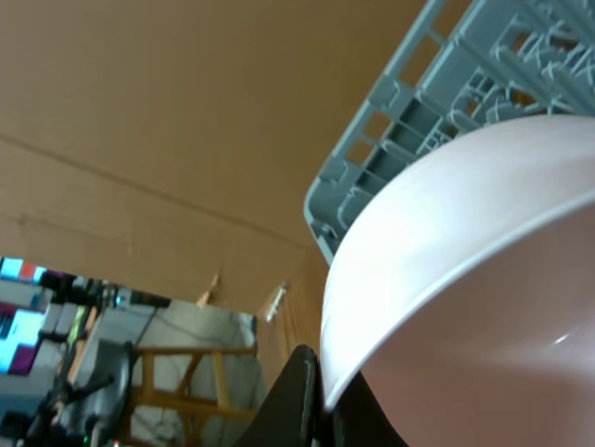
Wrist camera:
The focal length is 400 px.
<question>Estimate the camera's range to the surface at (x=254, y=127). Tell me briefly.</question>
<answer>The surface at (x=254, y=127) is at a depth of 47.3 centimetres.</answer>
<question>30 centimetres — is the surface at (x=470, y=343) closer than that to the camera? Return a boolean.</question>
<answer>true</answer>
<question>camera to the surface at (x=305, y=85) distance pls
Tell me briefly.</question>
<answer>From the lens, the surface at (x=305, y=85) is about 46.3 centimetres away.</answer>
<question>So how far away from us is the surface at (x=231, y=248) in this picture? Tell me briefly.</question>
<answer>Seen from the camera, the surface at (x=231, y=248) lies at a depth of 55.6 centimetres.</answer>
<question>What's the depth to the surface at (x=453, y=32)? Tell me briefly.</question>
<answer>The distance from the camera to the surface at (x=453, y=32) is 38.8 centimetres.</answer>
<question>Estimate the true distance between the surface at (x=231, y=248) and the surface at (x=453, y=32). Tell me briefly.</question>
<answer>distance from the surface at (x=231, y=248) to the surface at (x=453, y=32) is roughly 37.0 centimetres</answer>
